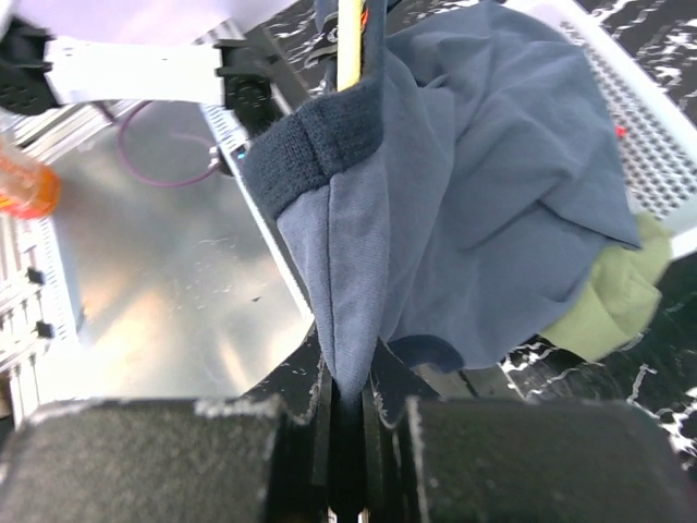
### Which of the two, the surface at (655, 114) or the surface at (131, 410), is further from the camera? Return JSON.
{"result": "surface at (655, 114)"}

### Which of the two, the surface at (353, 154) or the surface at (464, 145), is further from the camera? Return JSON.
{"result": "surface at (464, 145)"}

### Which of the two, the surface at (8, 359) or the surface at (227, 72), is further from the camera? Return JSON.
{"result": "surface at (8, 359)"}

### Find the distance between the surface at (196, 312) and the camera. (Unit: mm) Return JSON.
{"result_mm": 602}

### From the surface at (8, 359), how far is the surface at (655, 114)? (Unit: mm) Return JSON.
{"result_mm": 924}

